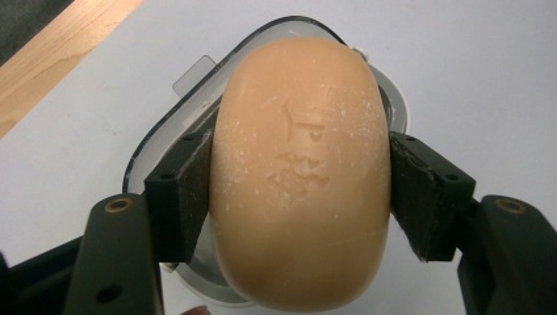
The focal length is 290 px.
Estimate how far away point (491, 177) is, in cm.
16.7
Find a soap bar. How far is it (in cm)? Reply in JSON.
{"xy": [300, 192], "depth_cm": 8.0}
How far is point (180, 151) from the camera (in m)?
0.088
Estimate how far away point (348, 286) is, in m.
0.085
